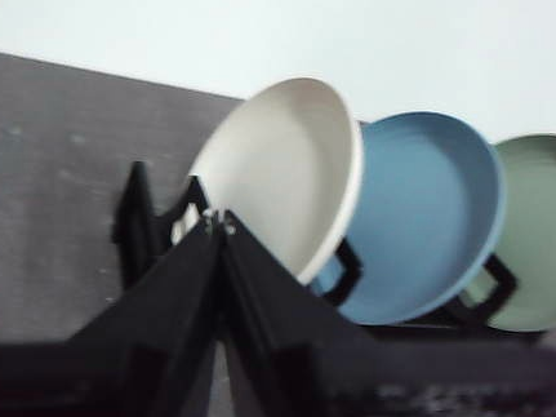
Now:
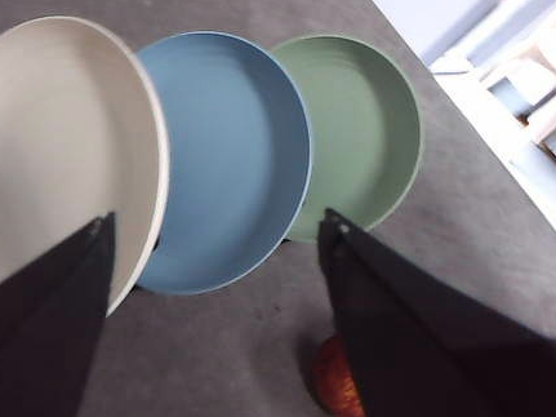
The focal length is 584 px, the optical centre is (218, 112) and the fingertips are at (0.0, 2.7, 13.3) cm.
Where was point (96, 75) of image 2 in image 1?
[309, 122]
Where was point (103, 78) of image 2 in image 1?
[315, 123]
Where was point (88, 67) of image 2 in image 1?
[304, 118]
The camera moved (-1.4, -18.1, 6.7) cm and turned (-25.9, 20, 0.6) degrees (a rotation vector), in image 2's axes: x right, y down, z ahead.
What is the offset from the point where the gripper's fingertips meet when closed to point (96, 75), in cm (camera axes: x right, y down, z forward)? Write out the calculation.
Same point in image 1: (309, 122)
Lens distortion: small
Corrected for the turn = (309, 122) rotated by (25.9, -20, -0.6) degrees = (96, -163)
Parallax in y = -163 − 75 = -238 px
Pixels from centre = -163 − 112 = -275 px
Depth = (focal length × move down − pixels from centre × move ahead) ÷ parallax = (584 × (-18.1) − (-275) × 6.7) ÷ (-238) = (-10570.4 − (-1842.5)) ÷ (-238) = -8727.9 ÷ (-238) = 36.7 cm
Right of the camera = (x − centre x) × depth ÷ focal length = (96 − 218) × 36.7 ÷ 584 = -7.7 cm
Down from the camera = (y − centre y) × depth ÷ focal length = (75 − 112) × 36.7 ÷ 584 = -2.3 cm
From the fingertips = (right, down, depth) − fingertips = (-7.7, -2.3, 36.7) − (0.0, 2.7, 13.3) = (-7.7, -5.0, 23.4) cm
If I closed now, would that point be between the fingertips? no
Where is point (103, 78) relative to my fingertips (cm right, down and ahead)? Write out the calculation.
Same point in image 1: (315, 123)
Lens distortion: small
Corrected for the turn = (315, 123) rotated by (25.9, -20, -0.6) degrees = (103, -162)
Parallax in y = -162 − 78 = -240 px
Pixels from centre = -162 − 112 = -274 px
Depth = (focal length × move down − pixels from centre × move ahead) ÷ parallax = (584 × (-18.1) − (-274) × 6.7) ÷ (-240) = (-10570.4 − (-1835.8)) ÷ (-240) = -8734.6 ÷ (-240) = 36.4 cm
Right of the camera = (x − centre x) × depth ÷ focal length = (103 − 218) × 36.4 ÷ 584 = -7.2 cm
Down from the camera = (y − centre y) × depth ÷ focal length = (78 − 112) × 36.4 ÷ 584 = -2.1 cm
From the fingertips = (right, down, depth) − fingertips = (-7.2, -2.1, 36.4) − (0.0, 2.7, 13.3) = (-7.2, -4.8, 23.1) cm
If I closed now, would that point be between the fingertips? no
